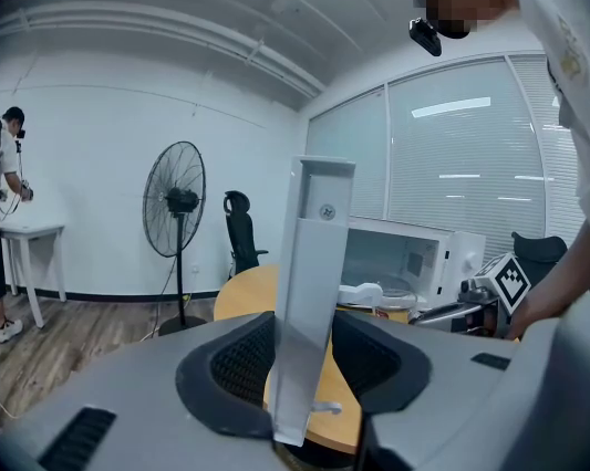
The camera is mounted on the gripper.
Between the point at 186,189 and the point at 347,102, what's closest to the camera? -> the point at 186,189
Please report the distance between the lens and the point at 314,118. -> about 190 cm
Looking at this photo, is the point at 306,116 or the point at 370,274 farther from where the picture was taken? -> the point at 306,116
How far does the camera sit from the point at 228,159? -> about 171 cm
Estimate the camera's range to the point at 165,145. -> about 131 cm
